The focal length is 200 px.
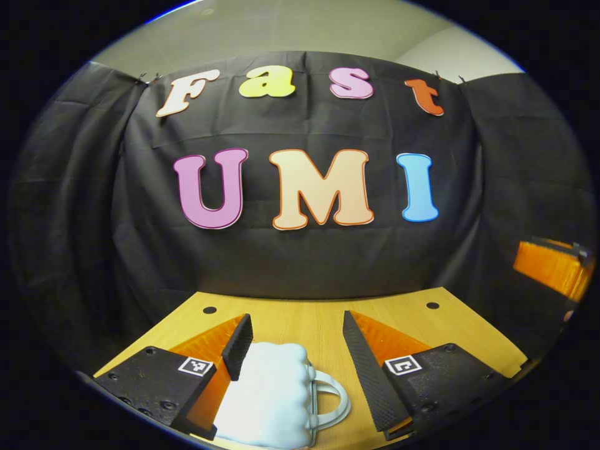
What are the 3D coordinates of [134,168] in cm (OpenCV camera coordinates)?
(-70.1, -27.9, 59.8)

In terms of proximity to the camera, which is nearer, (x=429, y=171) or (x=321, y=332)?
(x=321, y=332)

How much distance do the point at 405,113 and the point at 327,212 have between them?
593 millimetres

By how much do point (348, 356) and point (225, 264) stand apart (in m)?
0.546

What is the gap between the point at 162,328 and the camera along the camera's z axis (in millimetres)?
468

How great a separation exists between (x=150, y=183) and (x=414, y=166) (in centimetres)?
103.1

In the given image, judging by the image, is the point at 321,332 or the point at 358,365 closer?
the point at 358,365

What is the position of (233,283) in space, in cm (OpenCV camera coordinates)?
(-26.0, 25.7, 71.9)

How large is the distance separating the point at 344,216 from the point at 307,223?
0.129m

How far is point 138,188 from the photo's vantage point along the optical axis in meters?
0.617

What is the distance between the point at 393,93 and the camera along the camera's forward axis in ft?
1.983

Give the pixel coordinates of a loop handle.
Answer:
[334,400]

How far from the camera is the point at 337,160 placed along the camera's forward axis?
638 mm

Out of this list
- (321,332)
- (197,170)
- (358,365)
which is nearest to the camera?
(358,365)

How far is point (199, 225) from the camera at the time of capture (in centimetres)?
65.5

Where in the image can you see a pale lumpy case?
(268, 400)

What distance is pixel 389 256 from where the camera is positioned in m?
0.698

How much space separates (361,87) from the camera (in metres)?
0.601

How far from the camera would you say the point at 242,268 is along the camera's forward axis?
69.9 cm
